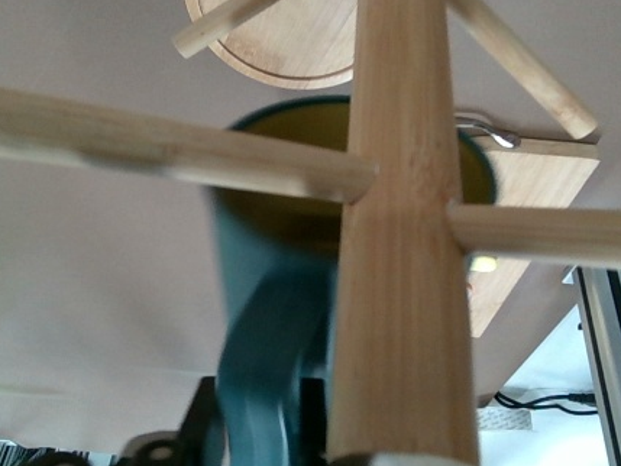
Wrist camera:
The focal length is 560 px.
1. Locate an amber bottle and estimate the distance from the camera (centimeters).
I can't answer that: there isn't an amber bottle in the photo.
2. Please tell me the depth of the point at (x=458, y=206) as seen from the camera.
Around 10.1 centimetres
3. Quick one: depth of the light wooden mug rack seen at (x=398, y=227)?
Around 9.8 centimetres
